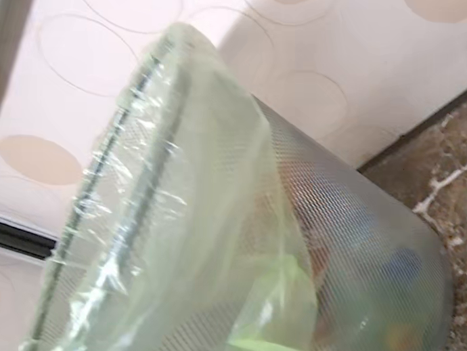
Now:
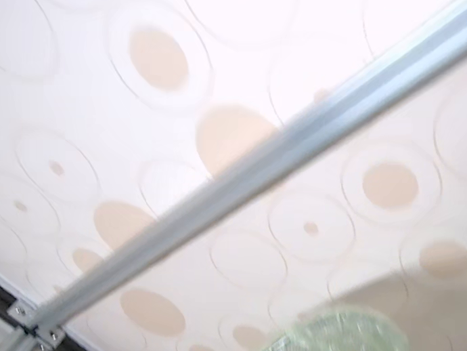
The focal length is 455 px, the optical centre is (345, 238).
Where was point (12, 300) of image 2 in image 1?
out of view
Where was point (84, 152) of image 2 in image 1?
out of view
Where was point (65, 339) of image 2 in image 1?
out of view
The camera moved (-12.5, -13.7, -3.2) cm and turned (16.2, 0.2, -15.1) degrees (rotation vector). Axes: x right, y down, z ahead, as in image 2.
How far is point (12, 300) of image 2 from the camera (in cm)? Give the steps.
Same point in image 1: out of view, so can't triangulate
Depth ≈ 74.7 cm
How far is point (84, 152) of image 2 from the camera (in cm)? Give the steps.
Same point in image 1: out of view, so can't triangulate
Depth ≈ 52.4 cm
